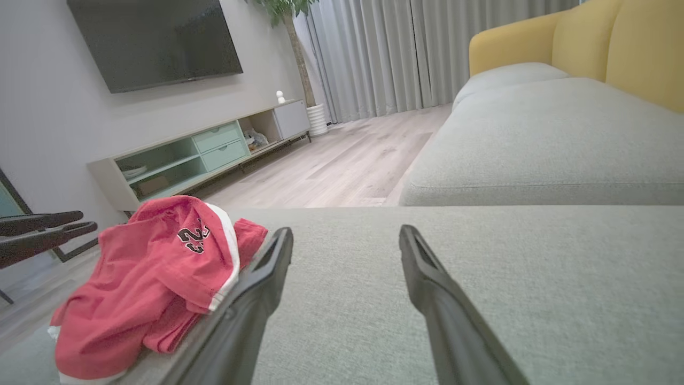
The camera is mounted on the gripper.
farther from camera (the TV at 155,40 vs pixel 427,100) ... pixel 427,100
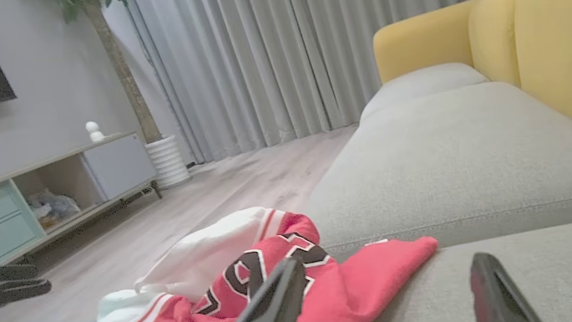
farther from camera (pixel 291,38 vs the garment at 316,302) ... pixel 291,38
